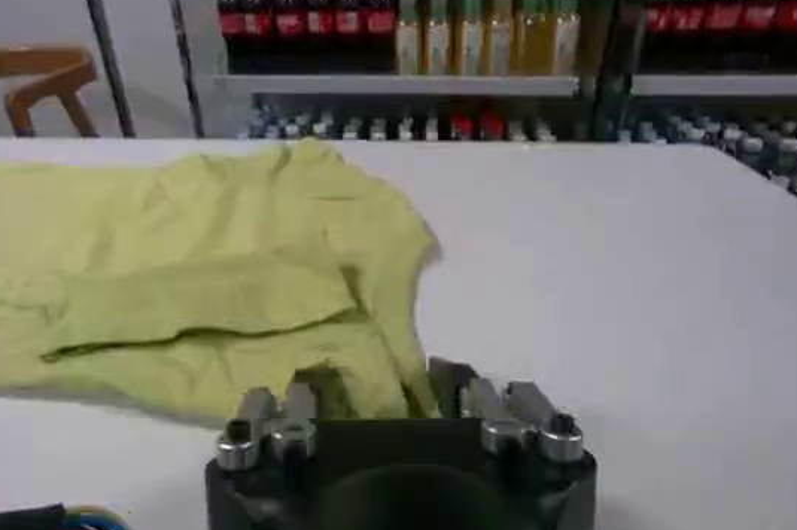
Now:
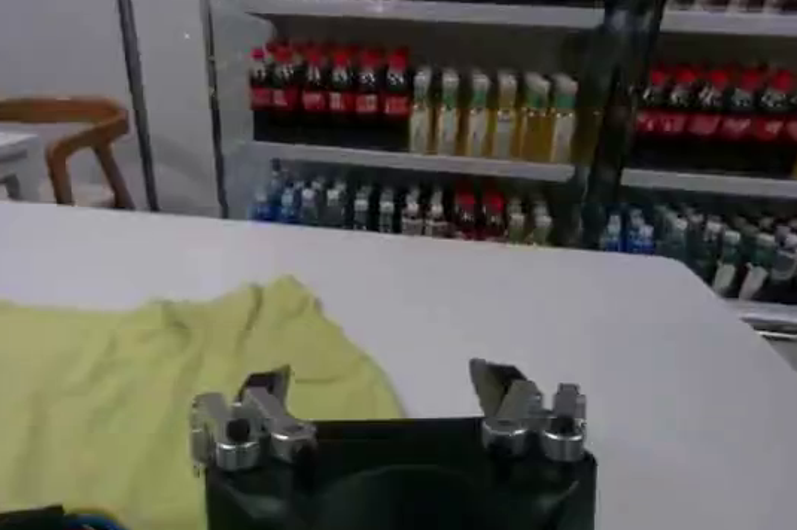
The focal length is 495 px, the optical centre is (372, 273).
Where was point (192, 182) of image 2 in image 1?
[168, 128]
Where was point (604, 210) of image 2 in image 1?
[612, 126]
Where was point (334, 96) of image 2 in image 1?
[311, 15]
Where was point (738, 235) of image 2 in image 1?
[759, 142]
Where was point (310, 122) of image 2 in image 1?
[287, 48]
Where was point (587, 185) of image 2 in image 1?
[594, 98]
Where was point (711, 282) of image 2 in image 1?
hidden
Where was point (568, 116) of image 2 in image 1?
[570, 21]
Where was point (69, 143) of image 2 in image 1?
[30, 91]
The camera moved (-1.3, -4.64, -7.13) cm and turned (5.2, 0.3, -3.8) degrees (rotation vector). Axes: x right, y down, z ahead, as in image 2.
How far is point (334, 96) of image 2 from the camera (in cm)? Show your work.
In image 1: (311, 15)
Lens distortion: small
Corrected for the turn = (311, 15) rotated by (-5.2, -0.3, 3.8) degrees = (326, 66)
Disparity in y = 66 − 96 = -30 px
Pixels from centre = 66 − 273 = -207 px
Depth = (focal length × move down − pixels from centre × move ahead) / disparity = (495 × (-4.64) − (-207) × (-7.13)) / (-30) = (-2296.8 − 1475.91) / (-30) = -3772.71 / (-30) = 125.8 cm
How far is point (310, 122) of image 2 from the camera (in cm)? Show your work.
In image 1: (287, 48)
Lens distortion: small
Corrected for the turn = (287, 48) rotated by (-5.2, -0.3, 3.8) degrees = (301, 95)
Disparity in y = 95 − 122 = -27 px
Pixels from centre = 95 − 273 = -178 px
Depth = (focal length × move down − pixels from centre × move ahead) / disparity = (495 × (-4.64) − (-178) × (-7.13)) / (-27) = (-2296.8 − 1269.14) / (-27) = -3565.94 / (-27) = 132.1 cm
